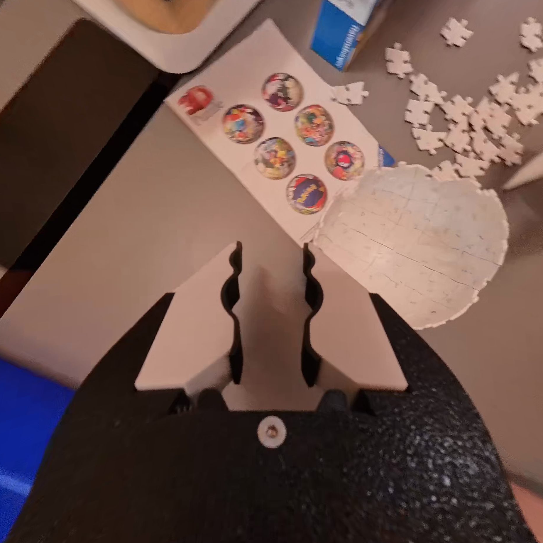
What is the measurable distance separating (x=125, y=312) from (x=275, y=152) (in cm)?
22.4

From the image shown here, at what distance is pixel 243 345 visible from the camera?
0.241 meters

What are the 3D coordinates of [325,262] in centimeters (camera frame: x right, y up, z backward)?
(2.6, 0.5, -11.4)

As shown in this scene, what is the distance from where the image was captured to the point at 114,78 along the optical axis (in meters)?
0.242

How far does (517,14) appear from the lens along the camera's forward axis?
291mm

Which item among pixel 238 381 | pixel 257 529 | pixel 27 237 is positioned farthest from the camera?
pixel 27 237

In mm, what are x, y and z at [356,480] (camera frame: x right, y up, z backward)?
(16, -38, -44)

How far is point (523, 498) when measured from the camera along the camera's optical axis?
0.658ft

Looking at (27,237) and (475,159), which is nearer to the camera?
(27,237)

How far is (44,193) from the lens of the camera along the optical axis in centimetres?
23.0

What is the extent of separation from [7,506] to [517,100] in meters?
0.679

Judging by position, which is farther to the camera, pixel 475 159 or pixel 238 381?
pixel 475 159

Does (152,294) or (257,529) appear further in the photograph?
(152,294)

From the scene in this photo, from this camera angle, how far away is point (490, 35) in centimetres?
28.6

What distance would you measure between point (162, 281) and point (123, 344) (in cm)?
17.5

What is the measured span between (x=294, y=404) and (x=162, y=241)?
0.696ft

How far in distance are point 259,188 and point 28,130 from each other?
23.0 centimetres

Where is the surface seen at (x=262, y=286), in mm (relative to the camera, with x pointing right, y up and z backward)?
(-10, -16, -246)

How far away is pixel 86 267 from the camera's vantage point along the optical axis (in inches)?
9.09

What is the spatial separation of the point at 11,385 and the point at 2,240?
133 mm

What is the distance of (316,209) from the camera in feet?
0.838

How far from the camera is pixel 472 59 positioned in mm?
282

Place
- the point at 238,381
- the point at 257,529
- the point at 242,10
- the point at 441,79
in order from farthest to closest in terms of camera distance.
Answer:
the point at 441,79
the point at 242,10
the point at 238,381
the point at 257,529
